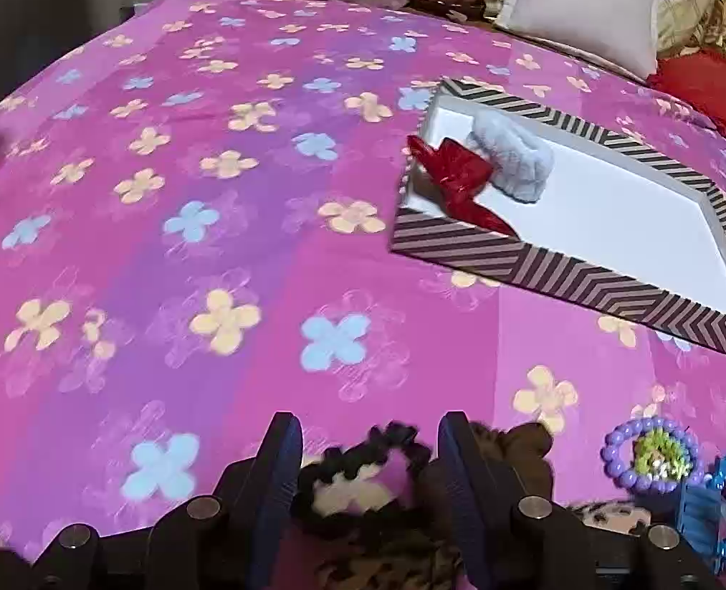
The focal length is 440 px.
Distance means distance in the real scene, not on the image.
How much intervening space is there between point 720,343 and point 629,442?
0.14 m

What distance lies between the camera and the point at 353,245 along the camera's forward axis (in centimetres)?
28.4

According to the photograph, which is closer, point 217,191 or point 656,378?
point 656,378

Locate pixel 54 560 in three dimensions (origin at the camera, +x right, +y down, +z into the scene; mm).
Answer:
(-57, 47, 54)

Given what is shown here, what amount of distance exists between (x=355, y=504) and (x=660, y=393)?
204 mm

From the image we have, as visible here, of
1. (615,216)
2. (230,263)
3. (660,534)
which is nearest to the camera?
(660,534)

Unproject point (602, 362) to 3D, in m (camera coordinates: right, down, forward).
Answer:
(0.149, 0.041, 0.244)

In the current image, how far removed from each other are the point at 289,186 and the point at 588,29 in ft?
2.90

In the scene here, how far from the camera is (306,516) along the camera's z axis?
17.2 centimetres

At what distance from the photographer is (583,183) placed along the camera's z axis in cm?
36.7

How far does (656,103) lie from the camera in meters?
0.53

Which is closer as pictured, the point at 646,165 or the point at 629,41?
the point at 646,165

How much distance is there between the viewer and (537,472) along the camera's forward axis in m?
0.15

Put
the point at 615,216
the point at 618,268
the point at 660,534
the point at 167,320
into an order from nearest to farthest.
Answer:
the point at 660,534 < the point at 167,320 < the point at 618,268 < the point at 615,216

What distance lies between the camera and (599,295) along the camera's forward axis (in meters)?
0.26

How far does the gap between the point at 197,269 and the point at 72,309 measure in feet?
0.28

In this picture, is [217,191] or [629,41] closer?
[217,191]

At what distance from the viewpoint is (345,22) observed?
606mm

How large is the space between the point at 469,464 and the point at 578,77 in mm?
686

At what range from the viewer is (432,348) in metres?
0.24

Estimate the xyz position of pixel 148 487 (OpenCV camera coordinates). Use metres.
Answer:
(-0.101, 0.089, 0.174)

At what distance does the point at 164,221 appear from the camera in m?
0.28

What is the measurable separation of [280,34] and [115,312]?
493 millimetres
